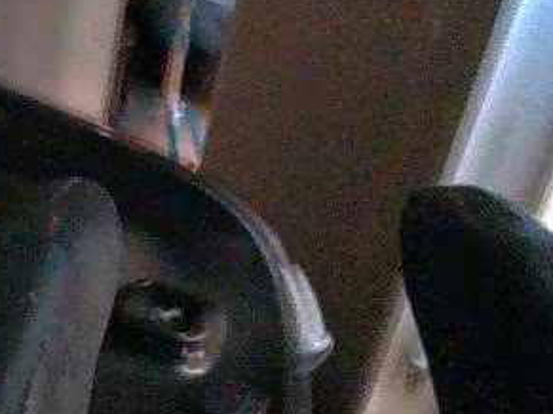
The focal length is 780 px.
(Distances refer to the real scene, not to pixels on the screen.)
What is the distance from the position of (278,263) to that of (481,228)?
21.2cm

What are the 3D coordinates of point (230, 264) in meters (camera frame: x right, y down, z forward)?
(-0.018, 0.022, 0.294)

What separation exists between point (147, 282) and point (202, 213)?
3.4 cm

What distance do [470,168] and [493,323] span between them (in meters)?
0.30

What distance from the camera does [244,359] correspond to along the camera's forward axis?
0.28m

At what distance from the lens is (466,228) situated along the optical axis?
0.09 m

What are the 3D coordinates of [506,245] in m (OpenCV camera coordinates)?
(0.023, 0.004, 0.082)

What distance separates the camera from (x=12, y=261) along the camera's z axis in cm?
7.4

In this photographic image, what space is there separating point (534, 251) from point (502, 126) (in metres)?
0.29

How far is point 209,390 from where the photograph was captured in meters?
0.28

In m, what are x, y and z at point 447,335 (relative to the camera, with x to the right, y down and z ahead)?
(0.019, 0.015, 0.092)

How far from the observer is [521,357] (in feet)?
0.25

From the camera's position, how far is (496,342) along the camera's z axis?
81mm

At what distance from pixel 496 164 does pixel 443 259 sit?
0.28 m

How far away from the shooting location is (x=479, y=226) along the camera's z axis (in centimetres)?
8.8

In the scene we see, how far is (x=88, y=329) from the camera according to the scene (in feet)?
0.27

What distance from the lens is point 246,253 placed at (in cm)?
29.6
